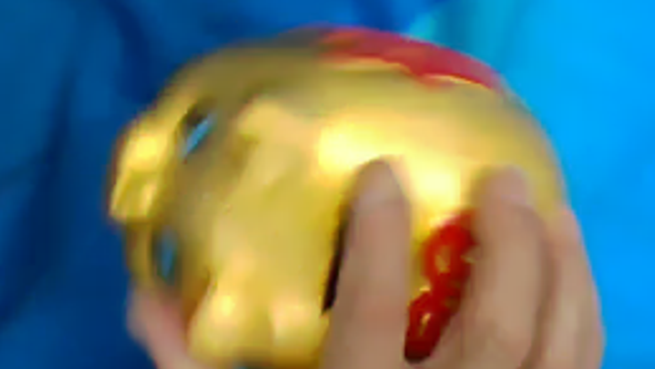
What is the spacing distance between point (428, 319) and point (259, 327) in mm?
46

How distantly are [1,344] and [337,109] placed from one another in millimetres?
214

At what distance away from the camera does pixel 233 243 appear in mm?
307

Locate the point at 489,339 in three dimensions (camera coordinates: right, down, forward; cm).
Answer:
(4.2, 4.0, 30.1)

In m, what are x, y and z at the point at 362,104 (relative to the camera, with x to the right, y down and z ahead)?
(0.009, -0.022, 0.312)

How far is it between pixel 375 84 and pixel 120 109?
0.15 metres

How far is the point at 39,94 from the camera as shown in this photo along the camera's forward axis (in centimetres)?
43.0

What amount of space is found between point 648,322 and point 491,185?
0.769 ft

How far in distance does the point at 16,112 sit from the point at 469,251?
20.0 cm

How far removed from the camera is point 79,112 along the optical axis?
436 millimetres

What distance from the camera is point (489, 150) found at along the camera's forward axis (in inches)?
12.53

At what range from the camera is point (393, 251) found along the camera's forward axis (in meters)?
0.30

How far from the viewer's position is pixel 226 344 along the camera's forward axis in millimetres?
309

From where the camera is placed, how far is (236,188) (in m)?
0.31

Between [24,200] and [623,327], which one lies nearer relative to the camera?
[24,200]

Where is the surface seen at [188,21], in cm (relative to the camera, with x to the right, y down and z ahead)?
(-5.3, -6.3, 43.5)

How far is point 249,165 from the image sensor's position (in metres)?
0.31

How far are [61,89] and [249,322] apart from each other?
164 millimetres

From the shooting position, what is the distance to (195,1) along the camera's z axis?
43.4 centimetres
